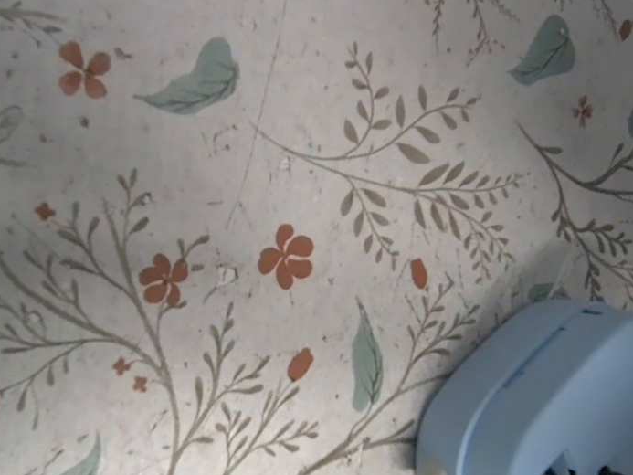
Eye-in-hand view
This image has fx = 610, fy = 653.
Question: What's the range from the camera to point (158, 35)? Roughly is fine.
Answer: 15cm

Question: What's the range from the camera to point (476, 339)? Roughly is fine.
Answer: 21cm

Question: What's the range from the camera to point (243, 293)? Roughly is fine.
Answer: 16cm

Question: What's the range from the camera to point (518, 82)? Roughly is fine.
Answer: 22cm

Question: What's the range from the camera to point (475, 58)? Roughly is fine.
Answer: 20cm

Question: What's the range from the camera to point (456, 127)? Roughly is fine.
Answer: 20cm

